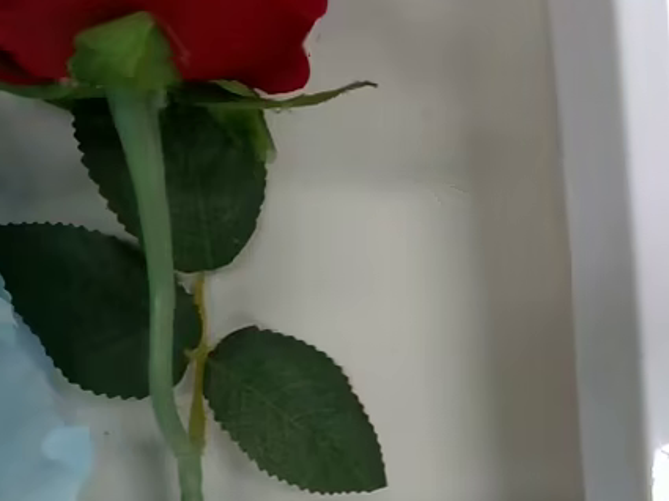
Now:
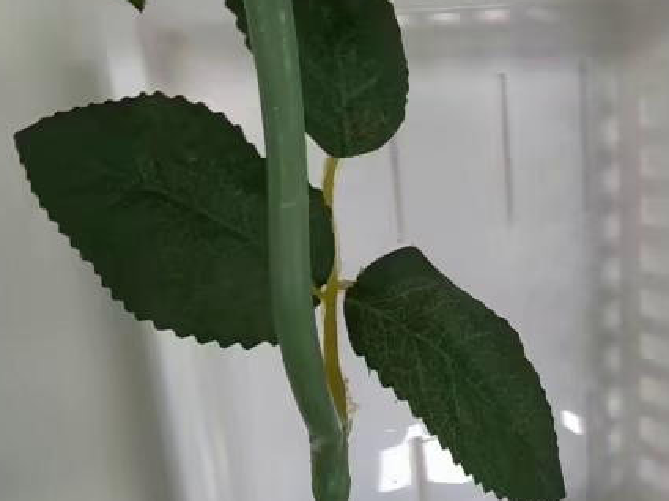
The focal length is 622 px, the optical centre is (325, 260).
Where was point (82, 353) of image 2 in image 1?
[443, 458]
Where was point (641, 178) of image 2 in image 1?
out of view
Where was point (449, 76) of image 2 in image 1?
out of view
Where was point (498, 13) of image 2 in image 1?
out of view
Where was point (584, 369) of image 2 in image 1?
out of view
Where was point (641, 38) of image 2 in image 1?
out of view
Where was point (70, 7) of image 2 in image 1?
out of view
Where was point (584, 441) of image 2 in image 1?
out of view
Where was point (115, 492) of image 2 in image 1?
out of view
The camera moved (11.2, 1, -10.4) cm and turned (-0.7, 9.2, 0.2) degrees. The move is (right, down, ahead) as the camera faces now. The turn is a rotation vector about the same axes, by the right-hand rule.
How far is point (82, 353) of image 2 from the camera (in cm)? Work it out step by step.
Match in image 1: (443, 458)
Lens distortion: small
Corrected for the turn = (443, 458) rotated by (0.7, -9.2, -0.2) degrees = (342, 446)
Shift in x = 342 − 82 = 260 px
Pixels from centre = 342 − 325 = 17 px
Depth = (focal length × move right − pixels from centre × move ahead) / shift = (622 × 11.2 − 17 × (-10.4)) / 260 = (6966.4 − (-176.8)) / 260 = 7143.2 / 260 = 27.5 cm
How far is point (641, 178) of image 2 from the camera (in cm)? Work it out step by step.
Match in image 1: out of view, so can't triangulate
Depth by eye ≈ 31.5 cm
